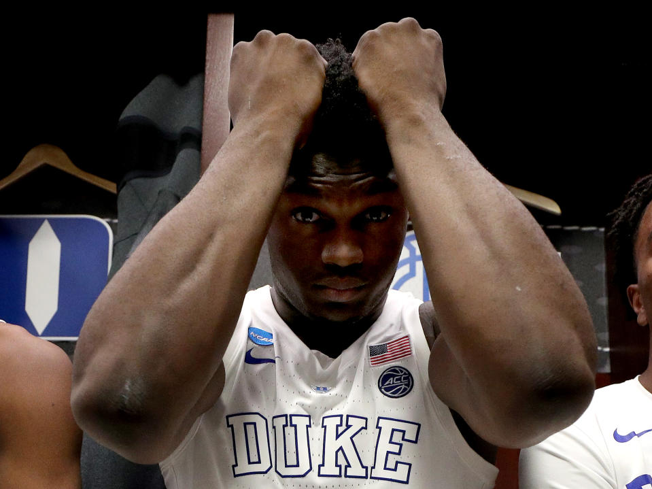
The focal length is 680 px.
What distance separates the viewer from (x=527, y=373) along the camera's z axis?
0.71 meters

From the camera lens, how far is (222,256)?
79 centimetres

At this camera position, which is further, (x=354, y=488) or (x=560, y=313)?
(x=354, y=488)

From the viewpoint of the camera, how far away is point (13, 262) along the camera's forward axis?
1.97 metres

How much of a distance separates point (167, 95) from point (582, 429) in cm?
122

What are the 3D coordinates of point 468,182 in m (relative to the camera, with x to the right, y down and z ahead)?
(0.17, -0.07, 0.81)

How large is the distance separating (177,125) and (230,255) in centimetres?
98

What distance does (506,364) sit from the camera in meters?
0.72

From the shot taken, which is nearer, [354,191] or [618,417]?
[354,191]

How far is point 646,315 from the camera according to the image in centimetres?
133

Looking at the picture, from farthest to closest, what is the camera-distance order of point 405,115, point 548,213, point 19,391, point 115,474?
point 548,213
point 115,474
point 19,391
point 405,115

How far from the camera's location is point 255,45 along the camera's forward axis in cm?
98

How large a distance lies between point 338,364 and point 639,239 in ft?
2.56

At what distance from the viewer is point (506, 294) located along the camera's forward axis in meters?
0.74

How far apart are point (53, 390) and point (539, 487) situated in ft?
2.64

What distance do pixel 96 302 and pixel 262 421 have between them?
0.31 m

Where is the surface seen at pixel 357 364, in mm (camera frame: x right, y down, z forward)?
(48, 184, 1037)

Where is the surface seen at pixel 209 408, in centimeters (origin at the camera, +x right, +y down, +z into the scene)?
(-17, 24, 98)

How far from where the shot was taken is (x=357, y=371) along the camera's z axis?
102cm

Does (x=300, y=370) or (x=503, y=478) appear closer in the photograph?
(x=300, y=370)

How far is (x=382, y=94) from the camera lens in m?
0.92

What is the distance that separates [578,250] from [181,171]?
118 centimetres

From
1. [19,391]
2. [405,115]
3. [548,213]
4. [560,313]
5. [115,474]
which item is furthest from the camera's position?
[548,213]
